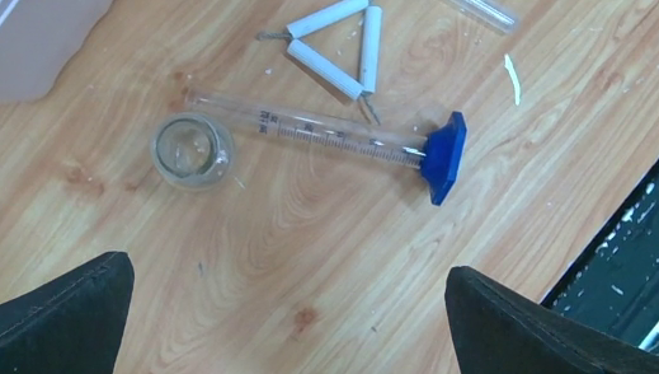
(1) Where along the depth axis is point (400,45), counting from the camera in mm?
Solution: About 365 millimeters
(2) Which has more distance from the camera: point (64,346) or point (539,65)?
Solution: Point (539,65)
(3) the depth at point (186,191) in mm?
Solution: About 349 millimeters
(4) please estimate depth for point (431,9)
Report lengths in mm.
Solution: About 368 millimeters
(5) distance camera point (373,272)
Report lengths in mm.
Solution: About 362 millimeters
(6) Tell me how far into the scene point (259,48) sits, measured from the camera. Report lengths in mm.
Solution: About 355 millimeters
